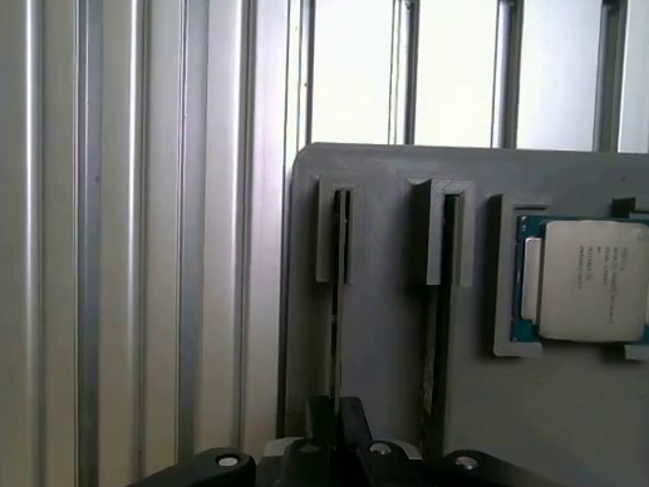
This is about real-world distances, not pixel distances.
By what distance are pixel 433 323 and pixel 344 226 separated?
0.048m

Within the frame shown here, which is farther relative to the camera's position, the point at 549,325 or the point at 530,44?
the point at 530,44

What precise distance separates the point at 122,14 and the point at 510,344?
189 millimetres

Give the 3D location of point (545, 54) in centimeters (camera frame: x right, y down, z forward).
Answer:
(8.4, -7.2, 19.7)

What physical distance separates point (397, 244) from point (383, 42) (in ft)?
0.253

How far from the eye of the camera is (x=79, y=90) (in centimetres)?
18.7

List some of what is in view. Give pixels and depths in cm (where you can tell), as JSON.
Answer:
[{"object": "processor chip", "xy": [590, 280], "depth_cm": 17.6}, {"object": "ram", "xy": [335, 321]}, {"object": "grey holder", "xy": [382, 340], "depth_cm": 18.6}]

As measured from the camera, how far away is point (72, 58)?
0.186 meters

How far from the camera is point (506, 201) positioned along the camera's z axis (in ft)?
0.582

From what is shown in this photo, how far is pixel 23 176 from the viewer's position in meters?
0.184

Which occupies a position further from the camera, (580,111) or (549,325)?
(580,111)

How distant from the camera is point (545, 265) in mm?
175

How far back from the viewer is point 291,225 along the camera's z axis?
0.615ft

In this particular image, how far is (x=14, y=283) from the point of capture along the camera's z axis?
7.22 inches

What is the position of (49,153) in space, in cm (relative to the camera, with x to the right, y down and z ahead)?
(-10.6, -3.5, 18.5)

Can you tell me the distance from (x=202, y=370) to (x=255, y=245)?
53mm

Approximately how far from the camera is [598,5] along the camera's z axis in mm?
199
